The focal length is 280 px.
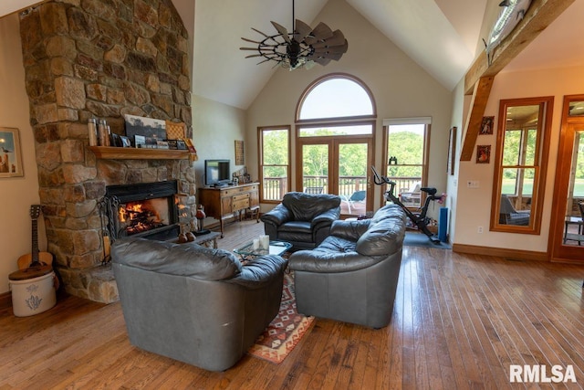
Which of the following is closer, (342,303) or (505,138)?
(342,303)

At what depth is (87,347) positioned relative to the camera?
2281 millimetres

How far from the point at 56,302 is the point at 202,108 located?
4188 mm

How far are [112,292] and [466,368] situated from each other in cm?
337

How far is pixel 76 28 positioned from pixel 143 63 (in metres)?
0.88

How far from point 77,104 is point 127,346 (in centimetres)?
254

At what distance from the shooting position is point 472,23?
10.6ft

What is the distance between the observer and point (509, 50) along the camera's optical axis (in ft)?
8.91

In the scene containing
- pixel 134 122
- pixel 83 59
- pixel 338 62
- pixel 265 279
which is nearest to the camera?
pixel 265 279

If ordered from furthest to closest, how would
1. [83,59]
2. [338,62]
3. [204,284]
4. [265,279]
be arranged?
1. [338,62]
2. [83,59]
3. [265,279]
4. [204,284]

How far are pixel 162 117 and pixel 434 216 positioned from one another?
565cm

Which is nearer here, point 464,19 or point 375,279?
point 375,279

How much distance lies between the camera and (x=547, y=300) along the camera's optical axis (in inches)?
116

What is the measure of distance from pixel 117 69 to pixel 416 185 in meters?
5.83

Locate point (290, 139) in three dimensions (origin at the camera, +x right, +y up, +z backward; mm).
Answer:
(-35, 1431, -7102)

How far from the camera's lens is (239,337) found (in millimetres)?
1933

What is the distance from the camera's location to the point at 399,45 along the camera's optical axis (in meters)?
5.73

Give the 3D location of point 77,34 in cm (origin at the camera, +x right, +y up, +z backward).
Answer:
(-230, 172, -296)

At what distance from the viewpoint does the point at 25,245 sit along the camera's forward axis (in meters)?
3.08

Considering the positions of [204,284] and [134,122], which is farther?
[134,122]

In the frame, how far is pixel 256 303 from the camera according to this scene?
2.07m

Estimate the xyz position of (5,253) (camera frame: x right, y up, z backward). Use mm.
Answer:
(-3028, -618, -2924)

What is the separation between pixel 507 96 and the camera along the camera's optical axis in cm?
407
